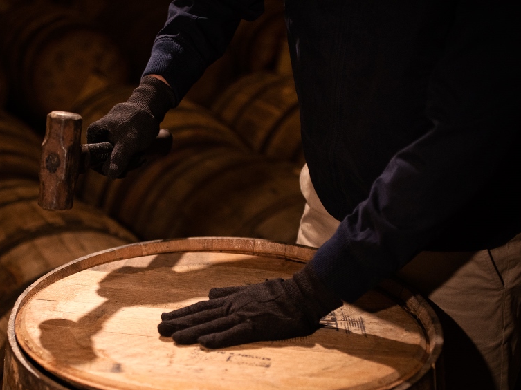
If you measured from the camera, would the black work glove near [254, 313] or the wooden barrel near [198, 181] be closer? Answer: The black work glove
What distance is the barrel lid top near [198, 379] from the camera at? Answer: 1.16m
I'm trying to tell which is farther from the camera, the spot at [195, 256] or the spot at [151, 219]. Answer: The spot at [151, 219]
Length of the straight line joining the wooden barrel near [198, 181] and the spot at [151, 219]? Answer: 0.16m
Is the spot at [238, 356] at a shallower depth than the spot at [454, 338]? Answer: Yes
